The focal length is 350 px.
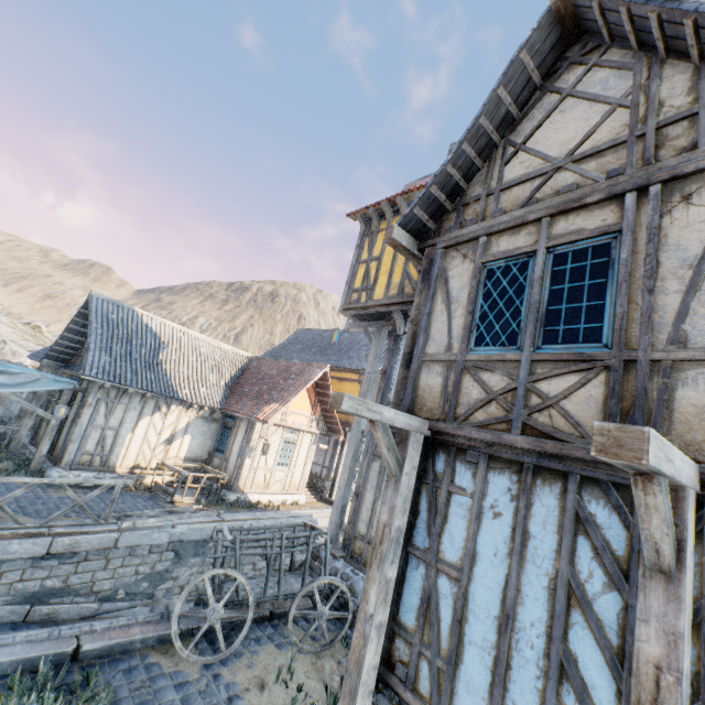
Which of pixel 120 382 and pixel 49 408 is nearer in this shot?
pixel 120 382

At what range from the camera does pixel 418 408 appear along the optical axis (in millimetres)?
5012

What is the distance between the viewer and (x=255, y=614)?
6.46 meters

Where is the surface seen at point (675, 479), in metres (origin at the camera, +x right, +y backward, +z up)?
(2.01, -2.19, -0.79)

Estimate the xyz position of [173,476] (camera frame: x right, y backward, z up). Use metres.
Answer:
(-7.11, -14.00, -4.92)

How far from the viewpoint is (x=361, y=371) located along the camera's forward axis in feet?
61.3

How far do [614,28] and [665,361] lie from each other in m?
4.33

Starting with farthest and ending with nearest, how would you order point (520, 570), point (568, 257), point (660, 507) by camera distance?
point (568, 257), point (520, 570), point (660, 507)

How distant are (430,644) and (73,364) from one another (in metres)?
16.3

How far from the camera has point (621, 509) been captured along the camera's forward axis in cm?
312

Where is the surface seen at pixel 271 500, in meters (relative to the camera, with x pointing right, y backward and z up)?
(-3.47, -15.09, -6.34)

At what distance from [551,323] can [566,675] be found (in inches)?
130

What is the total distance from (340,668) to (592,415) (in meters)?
5.79

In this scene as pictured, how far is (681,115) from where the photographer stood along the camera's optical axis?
12.0 ft

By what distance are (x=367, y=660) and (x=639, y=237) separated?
5427 millimetres

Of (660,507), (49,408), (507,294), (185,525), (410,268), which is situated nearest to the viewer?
(660,507)

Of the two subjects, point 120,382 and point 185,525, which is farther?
point 120,382

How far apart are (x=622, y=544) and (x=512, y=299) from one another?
2739 mm

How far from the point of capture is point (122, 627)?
5.47m

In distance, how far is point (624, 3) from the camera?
3941 millimetres

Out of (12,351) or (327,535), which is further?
(12,351)

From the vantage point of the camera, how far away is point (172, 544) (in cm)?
993

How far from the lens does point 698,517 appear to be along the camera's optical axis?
2.76m
